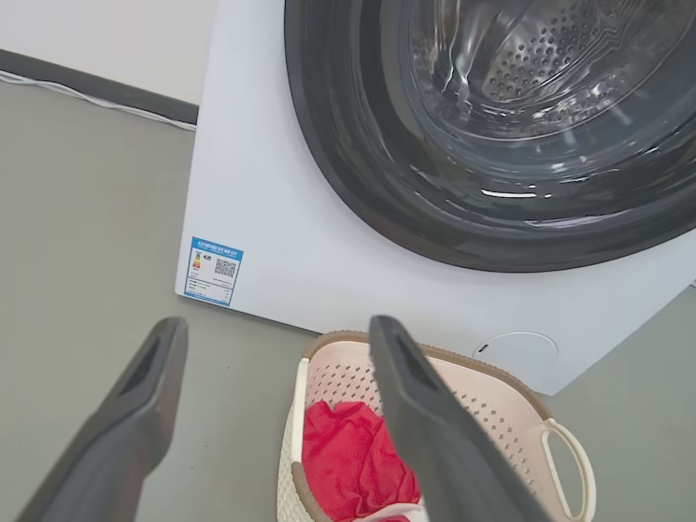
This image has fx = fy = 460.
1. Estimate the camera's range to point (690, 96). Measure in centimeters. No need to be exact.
50
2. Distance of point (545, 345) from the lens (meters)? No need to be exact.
0.69
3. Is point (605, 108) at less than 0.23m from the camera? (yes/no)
no
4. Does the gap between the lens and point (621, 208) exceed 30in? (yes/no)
no
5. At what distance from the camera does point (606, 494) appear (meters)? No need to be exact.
0.71
